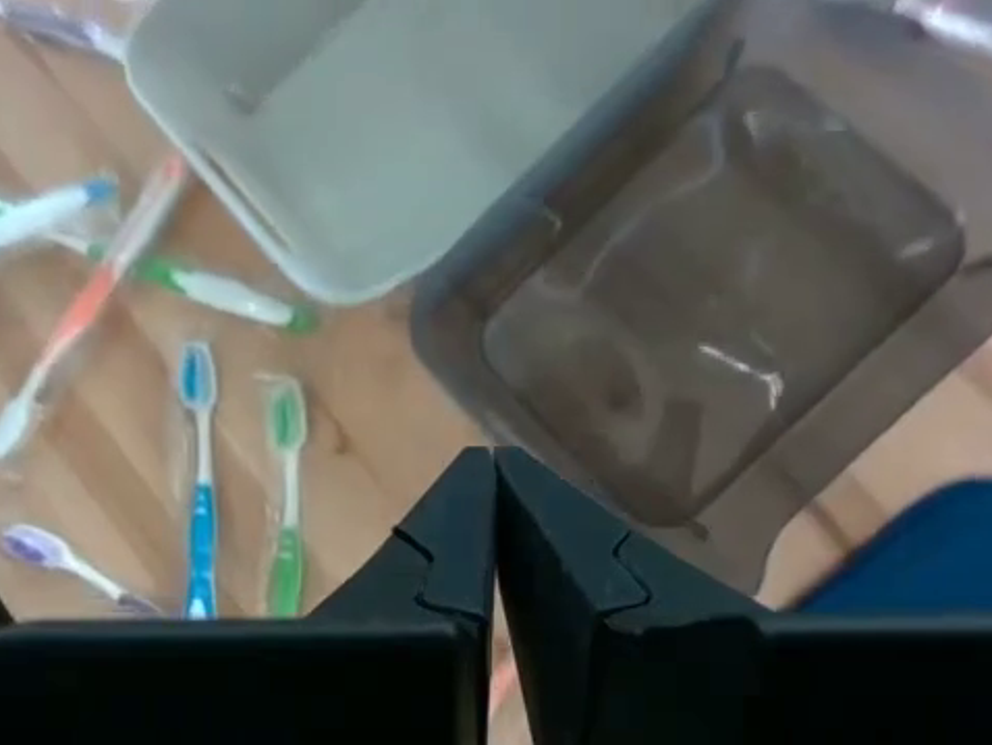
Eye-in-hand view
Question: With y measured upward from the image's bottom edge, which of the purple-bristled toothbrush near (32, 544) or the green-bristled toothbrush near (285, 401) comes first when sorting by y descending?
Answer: The green-bristled toothbrush

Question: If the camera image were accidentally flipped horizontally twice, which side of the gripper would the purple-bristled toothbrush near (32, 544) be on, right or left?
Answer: Left

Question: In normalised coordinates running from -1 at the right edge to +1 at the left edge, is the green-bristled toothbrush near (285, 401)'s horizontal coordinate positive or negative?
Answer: Positive

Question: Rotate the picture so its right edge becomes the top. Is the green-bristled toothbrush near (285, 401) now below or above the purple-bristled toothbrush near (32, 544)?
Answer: Above

